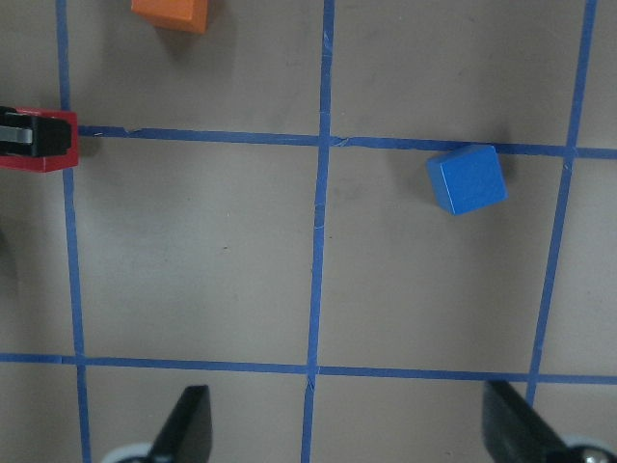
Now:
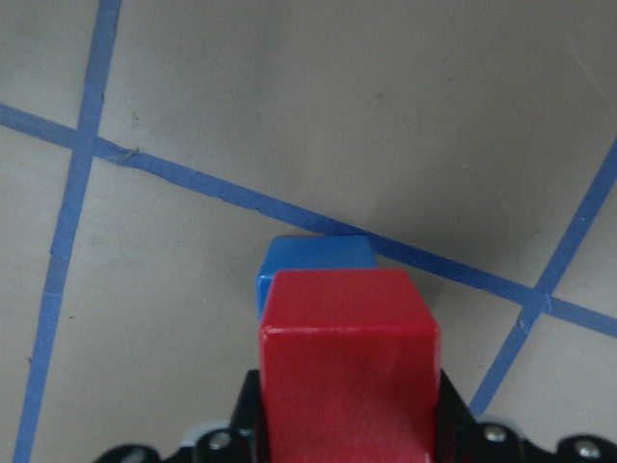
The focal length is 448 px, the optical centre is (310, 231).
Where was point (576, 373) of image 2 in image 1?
[605, 186]
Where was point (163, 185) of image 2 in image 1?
[366, 150]
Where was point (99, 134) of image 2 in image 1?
[330, 134]
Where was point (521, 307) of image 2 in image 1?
[562, 158]
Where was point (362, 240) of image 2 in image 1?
[473, 145]
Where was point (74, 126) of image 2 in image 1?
[318, 134]
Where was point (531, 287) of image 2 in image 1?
[564, 145]
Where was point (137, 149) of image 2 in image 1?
[350, 136]
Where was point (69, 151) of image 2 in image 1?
[317, 148]
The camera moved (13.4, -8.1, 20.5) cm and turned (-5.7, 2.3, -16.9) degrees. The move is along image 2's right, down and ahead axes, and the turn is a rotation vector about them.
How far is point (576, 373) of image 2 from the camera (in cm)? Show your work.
Same point in image 1: (605, 186)
Lens distortion: small
With the camera's turn undone = (605, 186) rotated by (5.7, -2.3, 16.9) degrees = (588, 227)
Shift in y = 227 - 373 = -146 px
Pixels from centre = 227 - 231 = -4 px
Depth = (focal length · move down - pixels from centre · move ahead) / shift = (448 · (-8.1) - (-4) · 20.5) / (-146) = (-3628.8 - (-82)) / (-146) = -3546.8 / (-146) = 24.3 cm
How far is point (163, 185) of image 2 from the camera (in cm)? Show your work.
Same point in image 1: (366, 150)
Lens distortion: small
With the camera's turn undone = (366, 150) rotated by (5.7, -2.3, 16.9) degrees = (377, 122)
Shift in x = 377 - 163 = 214 px
Pixels from centre = 377 - 310 = 67 px
Depth = (focal length · move right - pixels from centre · move ahead) / shift = (448 · 13.4 - 67 · 20.5) / 214 = (6003.2 - 1373.5) / 214 = 4629.7 / 214 = 21.6 cm
